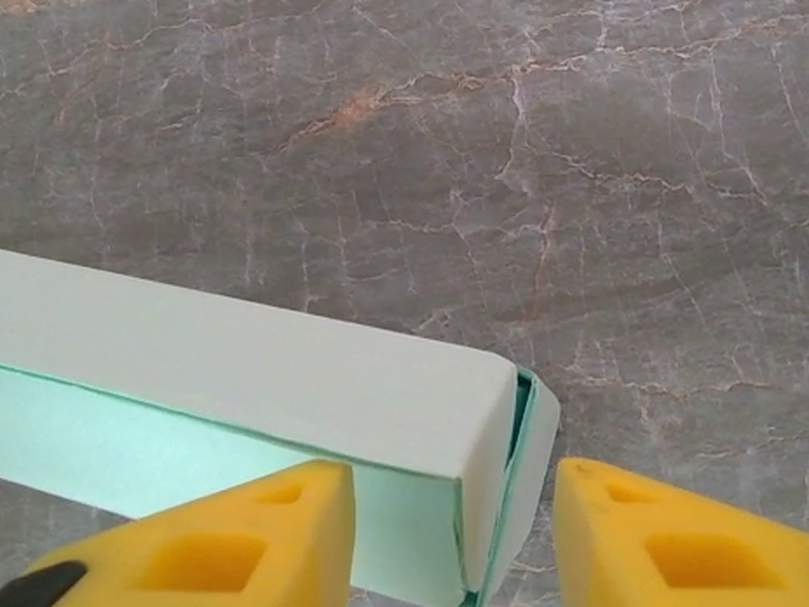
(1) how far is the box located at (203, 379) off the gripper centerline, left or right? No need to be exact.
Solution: left: 0.04 m
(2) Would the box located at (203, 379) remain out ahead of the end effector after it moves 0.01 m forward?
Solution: yes
